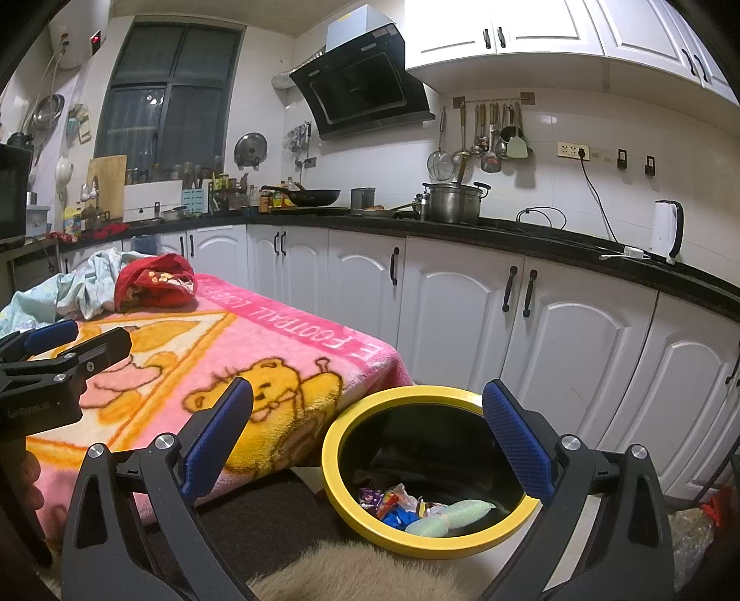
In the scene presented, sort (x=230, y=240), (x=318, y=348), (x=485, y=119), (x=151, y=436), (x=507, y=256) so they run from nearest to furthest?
(x=151, y=436) < (x=318, y=348) < (x=507, y=256) < (x=485, y=119) < (x=230, y=240)

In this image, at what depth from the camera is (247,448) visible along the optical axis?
23.1 cm

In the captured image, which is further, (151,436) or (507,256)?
(507,256)

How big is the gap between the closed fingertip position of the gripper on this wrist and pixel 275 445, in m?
0.192

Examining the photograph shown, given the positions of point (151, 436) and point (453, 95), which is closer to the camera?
point (151, 436)

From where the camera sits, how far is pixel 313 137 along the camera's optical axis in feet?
6.299

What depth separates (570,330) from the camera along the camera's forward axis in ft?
1.952

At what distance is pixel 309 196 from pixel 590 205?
140.7 centimetres

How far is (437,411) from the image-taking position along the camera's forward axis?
405mm

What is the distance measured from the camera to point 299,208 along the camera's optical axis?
4.800 feet

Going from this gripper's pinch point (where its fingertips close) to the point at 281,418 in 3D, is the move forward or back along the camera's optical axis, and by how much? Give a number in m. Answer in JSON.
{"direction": "forward", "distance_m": 0.145}

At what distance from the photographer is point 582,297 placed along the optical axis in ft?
1.829

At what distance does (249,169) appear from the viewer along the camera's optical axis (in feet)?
6.765

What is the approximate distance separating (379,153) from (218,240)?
111.4cm

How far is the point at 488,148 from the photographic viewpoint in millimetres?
1107

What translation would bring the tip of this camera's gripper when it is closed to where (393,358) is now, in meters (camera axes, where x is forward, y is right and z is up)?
(0.315, 0.040, -0.051)

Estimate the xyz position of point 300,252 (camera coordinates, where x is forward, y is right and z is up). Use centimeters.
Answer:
(132.9, -32.3, 24.4)

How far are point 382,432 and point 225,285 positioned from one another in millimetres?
604

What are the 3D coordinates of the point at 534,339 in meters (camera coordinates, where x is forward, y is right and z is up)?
(0.672, 0.451, -0.097)

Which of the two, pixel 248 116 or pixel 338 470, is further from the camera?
pixel 248 116

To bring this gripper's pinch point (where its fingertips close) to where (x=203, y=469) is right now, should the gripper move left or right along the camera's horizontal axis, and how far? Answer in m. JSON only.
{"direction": "left", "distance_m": 0.053}

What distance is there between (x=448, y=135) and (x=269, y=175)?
5.271 ft

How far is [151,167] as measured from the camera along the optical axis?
1.501 meters

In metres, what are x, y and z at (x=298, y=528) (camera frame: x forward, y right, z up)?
(0.201, -0.067, -0.215)

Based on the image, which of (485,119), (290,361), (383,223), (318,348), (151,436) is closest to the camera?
(151,436)

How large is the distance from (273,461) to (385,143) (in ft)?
5.538

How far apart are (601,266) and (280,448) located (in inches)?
28.33
